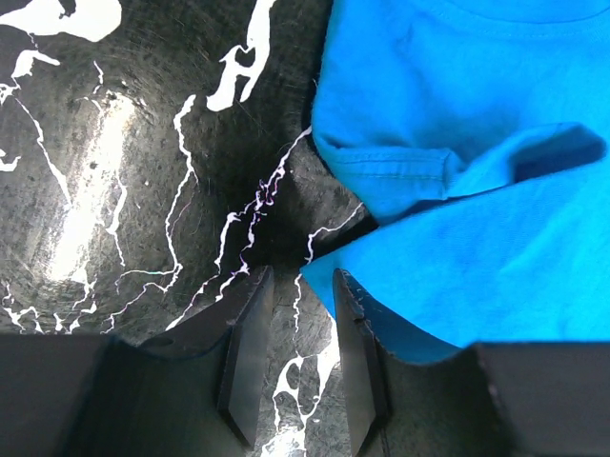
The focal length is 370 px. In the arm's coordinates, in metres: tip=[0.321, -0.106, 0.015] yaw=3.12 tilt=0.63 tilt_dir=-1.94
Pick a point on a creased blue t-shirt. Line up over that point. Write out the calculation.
Creased blue t-shirt: pixel (469, 105)
Spot straight below the gripper: (298, 274)
Gap right in the image ≈ 0.067 m
Gap up in the image ≈ 0.068 m
Image right, in the arm's axes = (cos(yaw), sin(yaw)) = (cos(3.12), sin(3.12)) = (-1.000, 0.022)
Image up, in the arm's axes = (-sin(yaw), cos(yaw)) = (-0.022, -1.000)
Move = gap right × image right + gap up × image up = 0.067 × (-1.000, 0.022) + 0.068 × (-0.022, -1.000) = (-0.068, -0.067) m
Goal = tip + move = (0.321, -0.106) + (-0.068, -0.067) = (0.253, -0.173) m
Distance to move = √((-0.068)² + (-0.067)²) = 0.095 m
Lined up before moving (within 0.02 m)? 0.095 ≥ 0.02, so no
